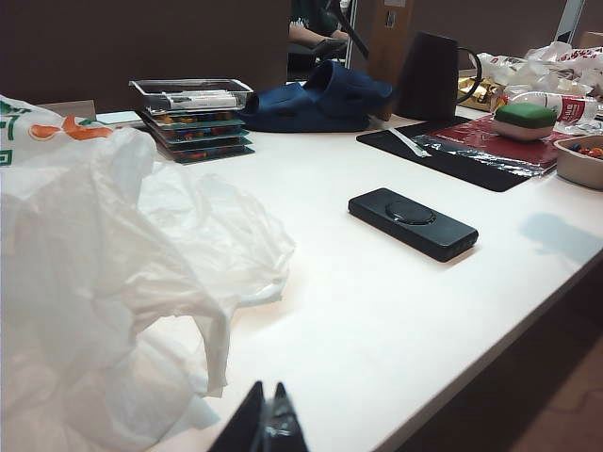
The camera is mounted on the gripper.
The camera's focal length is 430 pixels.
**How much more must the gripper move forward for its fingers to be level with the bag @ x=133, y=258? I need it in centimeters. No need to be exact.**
~11 cm.

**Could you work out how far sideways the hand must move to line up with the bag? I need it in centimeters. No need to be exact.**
Left by 8 cm.

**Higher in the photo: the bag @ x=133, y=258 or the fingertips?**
The bag @ x=133, y=258.

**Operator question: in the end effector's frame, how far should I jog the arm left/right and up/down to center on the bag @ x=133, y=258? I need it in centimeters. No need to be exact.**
Left by 8 cm / down by 3 cm.

